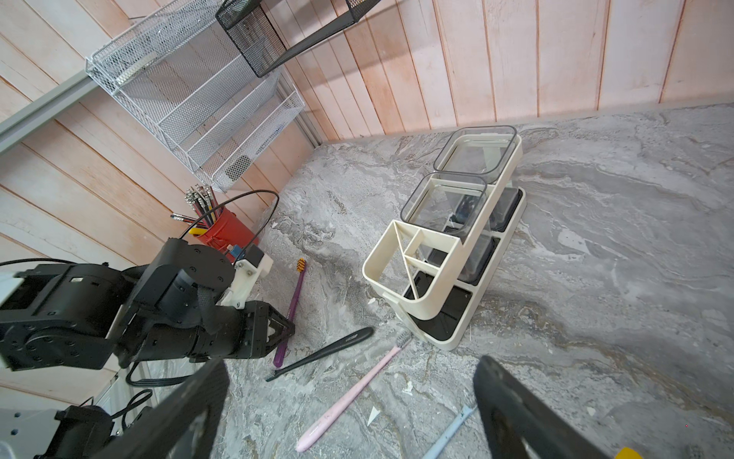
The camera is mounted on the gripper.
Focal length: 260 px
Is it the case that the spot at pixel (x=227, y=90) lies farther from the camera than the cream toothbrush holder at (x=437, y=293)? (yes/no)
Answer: yes
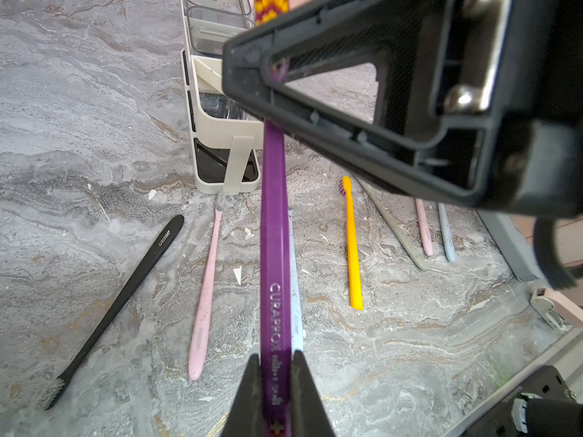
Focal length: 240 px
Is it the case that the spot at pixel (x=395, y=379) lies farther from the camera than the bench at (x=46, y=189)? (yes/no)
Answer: yes
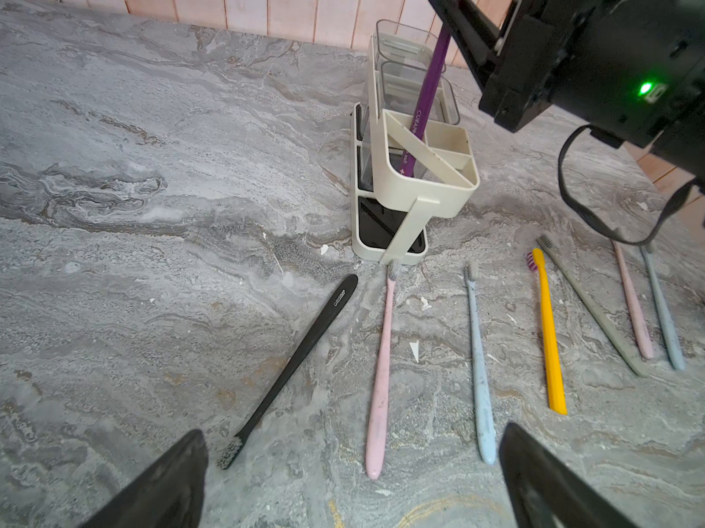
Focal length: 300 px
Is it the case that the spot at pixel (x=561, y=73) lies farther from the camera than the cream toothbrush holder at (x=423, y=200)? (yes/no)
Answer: no
